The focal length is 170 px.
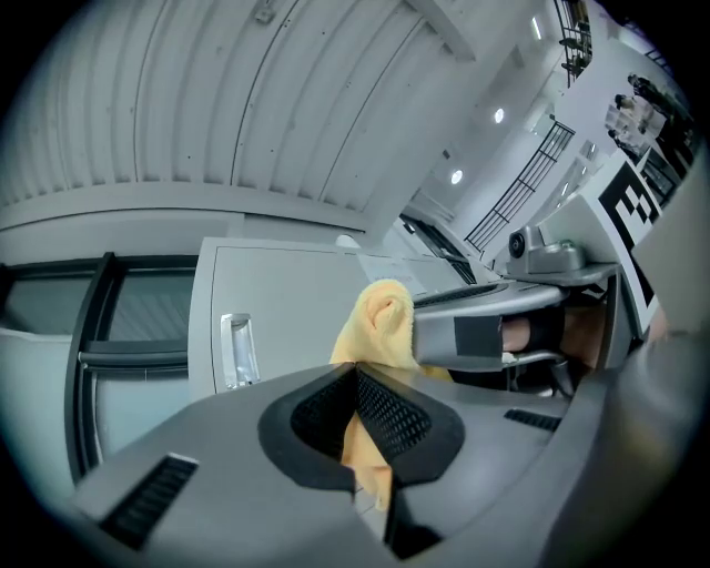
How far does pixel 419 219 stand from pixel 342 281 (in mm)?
5464

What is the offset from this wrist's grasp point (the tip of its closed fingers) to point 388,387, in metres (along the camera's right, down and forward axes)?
(0.009, 0.000, -0.035)

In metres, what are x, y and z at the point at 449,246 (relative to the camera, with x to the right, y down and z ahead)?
(3.059, -1.079, 4.885)

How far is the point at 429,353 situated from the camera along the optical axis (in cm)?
7.7

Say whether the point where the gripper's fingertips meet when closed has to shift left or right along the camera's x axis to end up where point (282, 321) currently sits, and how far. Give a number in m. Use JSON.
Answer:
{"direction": "left", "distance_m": 0.119}

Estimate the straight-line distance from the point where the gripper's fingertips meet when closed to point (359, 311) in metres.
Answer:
0.04

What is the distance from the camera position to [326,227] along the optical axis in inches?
55.71

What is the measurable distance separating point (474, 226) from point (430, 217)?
1879mm

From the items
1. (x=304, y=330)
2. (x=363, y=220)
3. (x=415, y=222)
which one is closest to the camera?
(x=304, y=330)

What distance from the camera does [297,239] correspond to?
1139 millimetres

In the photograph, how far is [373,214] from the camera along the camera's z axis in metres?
1.59

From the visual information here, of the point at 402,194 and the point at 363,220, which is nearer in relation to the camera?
the point at 402,194

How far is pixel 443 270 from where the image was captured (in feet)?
2.42

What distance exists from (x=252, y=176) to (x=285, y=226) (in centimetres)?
46.2

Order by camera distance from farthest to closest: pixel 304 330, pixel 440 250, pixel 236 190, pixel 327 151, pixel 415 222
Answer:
pixel 415 222
pixel 440 250
pixel 327 151
pixel 236 190
pixel 304 330

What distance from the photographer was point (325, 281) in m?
0.34

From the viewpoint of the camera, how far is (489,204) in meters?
4.75

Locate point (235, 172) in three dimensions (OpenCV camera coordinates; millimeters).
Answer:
(-829, -760, 913)

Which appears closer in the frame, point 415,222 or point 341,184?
point 341,184

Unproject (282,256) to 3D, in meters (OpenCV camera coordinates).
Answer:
(-0.148, -0.049, 0.331)

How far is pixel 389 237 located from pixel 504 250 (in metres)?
5.50

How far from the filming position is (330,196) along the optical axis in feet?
4.66

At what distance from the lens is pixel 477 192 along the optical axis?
496.9 centimetres

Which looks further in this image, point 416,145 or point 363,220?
point 363,220

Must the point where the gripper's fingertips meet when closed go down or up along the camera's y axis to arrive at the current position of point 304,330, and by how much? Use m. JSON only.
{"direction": "down", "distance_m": 0.025}

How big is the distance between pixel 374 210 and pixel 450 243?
15.770 feet

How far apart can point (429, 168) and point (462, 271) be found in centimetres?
326.1
